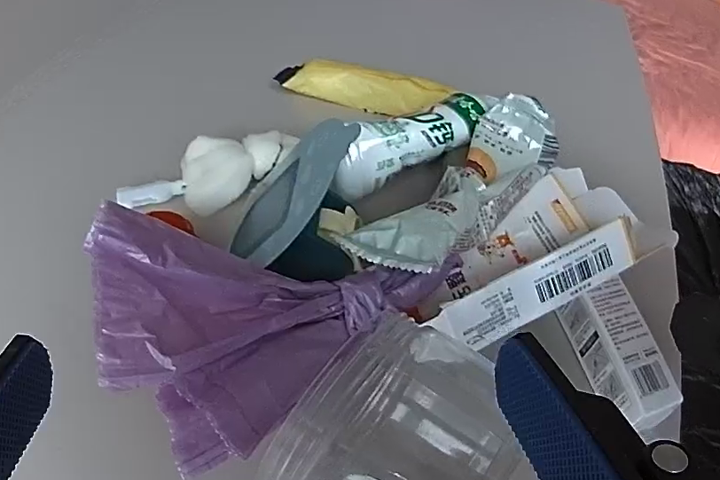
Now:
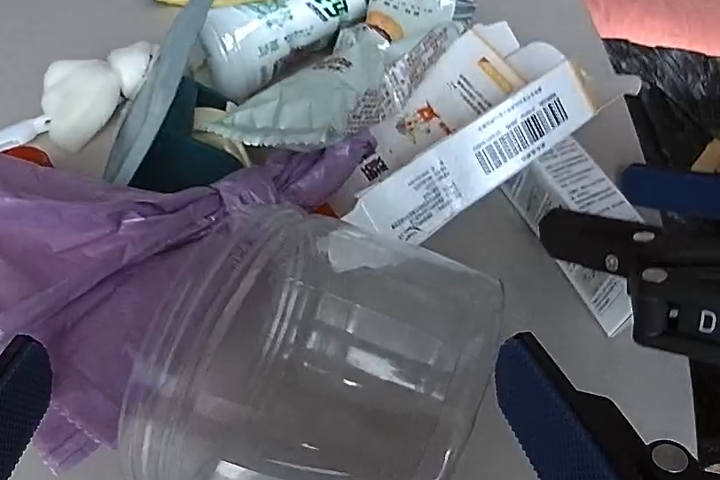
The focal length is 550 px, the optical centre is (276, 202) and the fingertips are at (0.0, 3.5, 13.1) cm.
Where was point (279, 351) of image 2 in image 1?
[373, 414]
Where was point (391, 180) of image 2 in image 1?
[469, 298]
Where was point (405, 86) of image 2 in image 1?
[492, 221]
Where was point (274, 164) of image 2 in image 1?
[383, 272]
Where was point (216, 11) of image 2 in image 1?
[349, 131]
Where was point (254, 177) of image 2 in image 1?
[367, 282]
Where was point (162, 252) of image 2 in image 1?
[293, 327]
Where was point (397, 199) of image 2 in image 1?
[471, 313]
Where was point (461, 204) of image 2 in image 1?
[518, 322]
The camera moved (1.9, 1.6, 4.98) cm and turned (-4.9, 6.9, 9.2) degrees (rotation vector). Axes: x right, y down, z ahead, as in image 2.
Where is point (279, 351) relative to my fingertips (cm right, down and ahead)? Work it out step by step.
Same point in image 1: (373, 414)
Lens distortion: too large to triangulate
Depth ≈ 10.1 cm
Right of the camera = (x − centre x) × depth / focal length = (279 − 276) × 10.1 / 550 = 0.1 cm
Down from the camera = (y − centre y) × depth / focal length = (351 − 202) × 10.1 / 550 = 2.7 cm
From the fingertips = (right, down, depth) − fingertips = (0.1, 2.7, 10.1) − (0.0, 3.5, 13.1) = (0.1, -0.8, -3.0) cm
Between the fingers? maybe
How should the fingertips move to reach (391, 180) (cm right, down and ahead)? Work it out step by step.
Same point in image 1: (469, 298)
Lens distortion: too large to triangulate
Depth ≈ 15.8 cm
Right of the camera = (x − centre x) × depth / focal length = (391 − 276) × 15.8 / 550 = 3.3 cm
Down from the camera = (y − centre y) × depth / focal length = (180 − 202) × 15.8 / 550 = -0.6 cm
From the fingertips = (right, down, depth) − fingertips = (3.3, -0.6, 15.8) − (0.0, 3.5, 13.1) = (3.3, -4.1, 2.7) cm
Between the fingers? no
